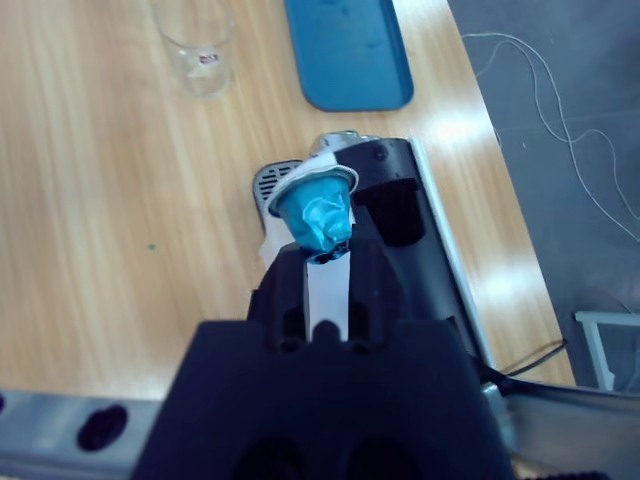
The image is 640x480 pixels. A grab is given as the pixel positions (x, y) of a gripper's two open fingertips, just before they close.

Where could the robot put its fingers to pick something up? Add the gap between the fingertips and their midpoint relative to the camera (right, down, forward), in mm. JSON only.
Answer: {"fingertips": [[159, 55], [239, 62]], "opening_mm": 78, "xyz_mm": [-131, -201, 304]}

